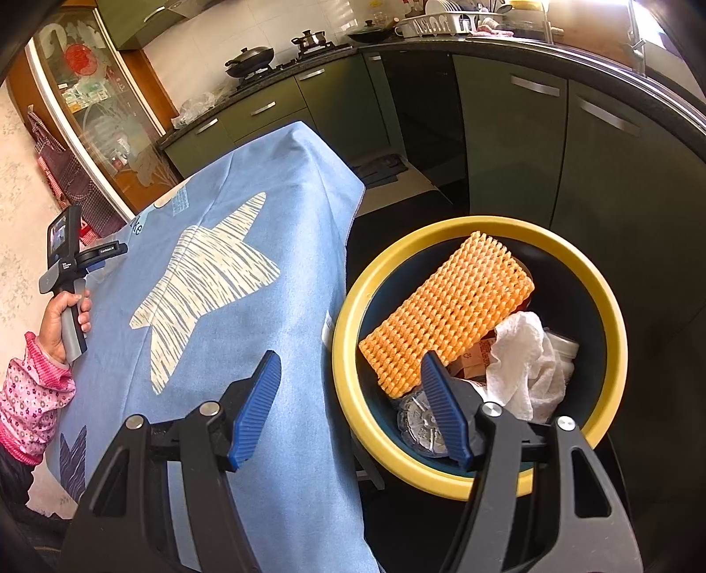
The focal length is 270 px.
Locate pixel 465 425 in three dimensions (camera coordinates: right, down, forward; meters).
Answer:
(0.034, 0.040, 0.068)

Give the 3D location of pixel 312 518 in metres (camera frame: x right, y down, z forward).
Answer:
(-0.020, 0.118, 0.102)

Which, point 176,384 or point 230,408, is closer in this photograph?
point 230,408

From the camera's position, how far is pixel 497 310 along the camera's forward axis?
7.00 inches

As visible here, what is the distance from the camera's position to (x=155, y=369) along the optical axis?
0.182 m

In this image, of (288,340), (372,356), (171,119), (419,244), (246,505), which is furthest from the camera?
(171,119)

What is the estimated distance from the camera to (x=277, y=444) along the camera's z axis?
0.121 metres

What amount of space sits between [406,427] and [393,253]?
146 millimetres

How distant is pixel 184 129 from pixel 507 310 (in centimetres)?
171.1

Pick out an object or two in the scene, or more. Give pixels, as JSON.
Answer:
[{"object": "yellow-rimmed bin", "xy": [616, 309]}]

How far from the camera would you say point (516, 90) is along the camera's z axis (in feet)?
1.259

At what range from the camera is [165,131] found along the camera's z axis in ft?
4.044

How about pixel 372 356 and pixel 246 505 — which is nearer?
pixel 246 505

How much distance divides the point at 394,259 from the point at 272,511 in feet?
0.695

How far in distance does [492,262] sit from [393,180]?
1.418 m

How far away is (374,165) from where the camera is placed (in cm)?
160.0

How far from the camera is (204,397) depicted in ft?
0.495

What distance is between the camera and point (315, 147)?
1.121 feet
